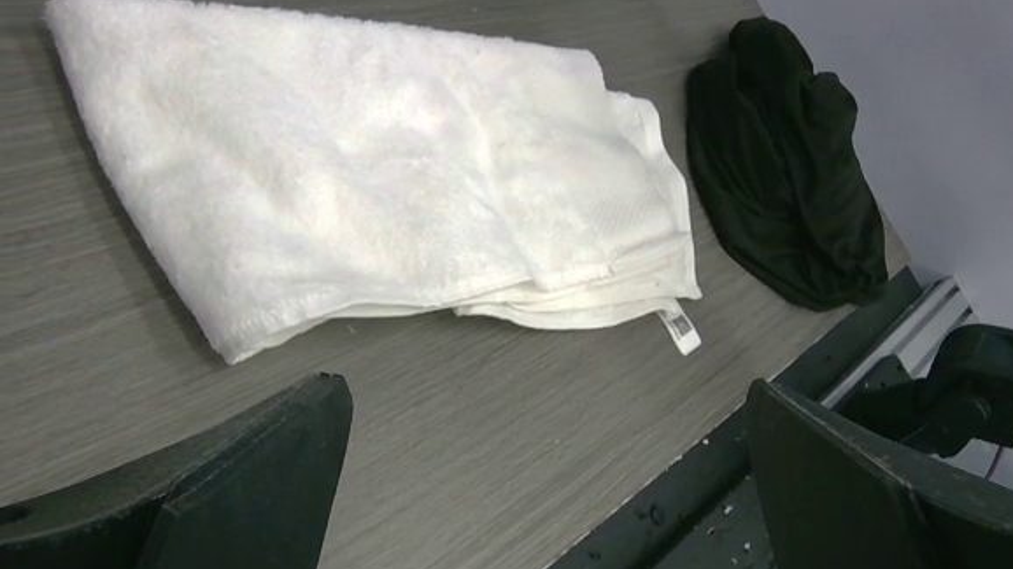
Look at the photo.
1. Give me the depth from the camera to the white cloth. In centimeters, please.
Approx. 38.2 cm
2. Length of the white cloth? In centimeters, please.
Approx. 37.2 cm
